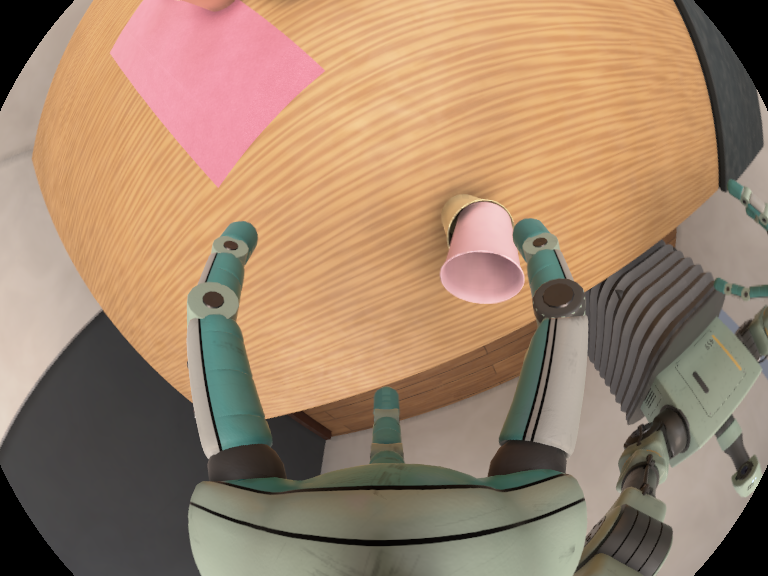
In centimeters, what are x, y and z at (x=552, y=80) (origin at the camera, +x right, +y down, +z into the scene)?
(25.1, -30.8, 22.9)

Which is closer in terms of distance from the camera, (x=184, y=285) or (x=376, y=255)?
(x=376, y=255)

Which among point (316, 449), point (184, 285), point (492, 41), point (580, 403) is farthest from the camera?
point (316, 449)

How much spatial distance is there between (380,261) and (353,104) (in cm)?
23.6

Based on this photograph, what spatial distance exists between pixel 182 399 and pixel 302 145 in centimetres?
163.1

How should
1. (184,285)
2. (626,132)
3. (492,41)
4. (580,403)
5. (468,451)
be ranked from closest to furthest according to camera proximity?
(580,403) < (492,41) < (626,132) < (184,285) < (468,451)

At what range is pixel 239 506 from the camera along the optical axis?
26 mm

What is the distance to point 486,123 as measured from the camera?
0.280 m

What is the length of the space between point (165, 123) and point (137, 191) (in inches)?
6.17

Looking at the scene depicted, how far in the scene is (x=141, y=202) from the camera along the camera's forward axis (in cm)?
32.2

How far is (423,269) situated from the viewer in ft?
1.309

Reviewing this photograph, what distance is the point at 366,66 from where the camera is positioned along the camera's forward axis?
24.4 centimetres

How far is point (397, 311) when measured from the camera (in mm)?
442

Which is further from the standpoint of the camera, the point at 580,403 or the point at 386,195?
the point at 386,195

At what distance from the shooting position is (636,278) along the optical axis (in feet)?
1.241

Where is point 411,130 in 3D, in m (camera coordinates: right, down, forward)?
(0.036, -0.208, 0.292)

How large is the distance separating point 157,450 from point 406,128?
1.737 metres

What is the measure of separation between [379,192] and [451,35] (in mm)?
260

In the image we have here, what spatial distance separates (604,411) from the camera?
1052 millimetres

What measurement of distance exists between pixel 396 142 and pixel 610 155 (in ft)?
1.244

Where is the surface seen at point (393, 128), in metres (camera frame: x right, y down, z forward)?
(0.013, -0.210, 0.291)

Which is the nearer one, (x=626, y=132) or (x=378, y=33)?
(x=378, y=33)

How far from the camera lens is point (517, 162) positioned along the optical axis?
30.5 centimetres
